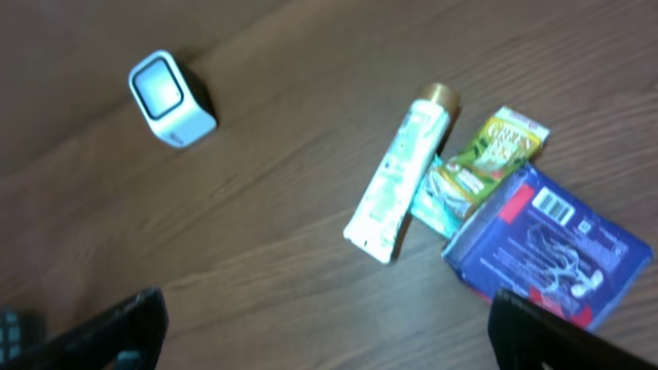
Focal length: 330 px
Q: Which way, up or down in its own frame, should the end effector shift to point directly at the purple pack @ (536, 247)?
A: Go down.
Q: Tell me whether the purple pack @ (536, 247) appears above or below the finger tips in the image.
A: In the image, the purple pack @ (536, 247) is above the finger tips.
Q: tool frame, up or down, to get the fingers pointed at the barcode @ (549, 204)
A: Move the gripper down.
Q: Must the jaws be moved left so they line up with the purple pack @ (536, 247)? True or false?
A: False.
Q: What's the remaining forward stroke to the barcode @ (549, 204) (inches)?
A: About 7.5 in, forward only.
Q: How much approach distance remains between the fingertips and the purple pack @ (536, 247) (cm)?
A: 17.0 cm.
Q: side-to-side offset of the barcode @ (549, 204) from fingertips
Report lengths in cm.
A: Roughly 19.8 cm right for the barcode @ (549, 204).
